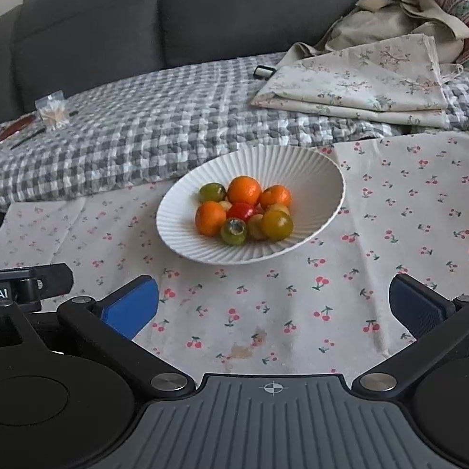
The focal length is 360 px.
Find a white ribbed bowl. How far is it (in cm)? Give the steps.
Location: (315, 183)
Endpoints: (158, 232), (343, 177)
Size in pixels = √((343 - 158)² + (232 - 177)²) = 193 px
True size ≈ 21.0 cm
Depth = focal length × true size / size in pixels = 360 × 21.0 / 193 = 39.2 cm
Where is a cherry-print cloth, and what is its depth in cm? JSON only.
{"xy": [434, 209], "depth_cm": 36.8}
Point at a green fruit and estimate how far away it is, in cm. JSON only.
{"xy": [235, 229], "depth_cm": 35.5}
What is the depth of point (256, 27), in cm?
88.0
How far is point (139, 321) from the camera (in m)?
0.10
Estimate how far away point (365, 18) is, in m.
0.73
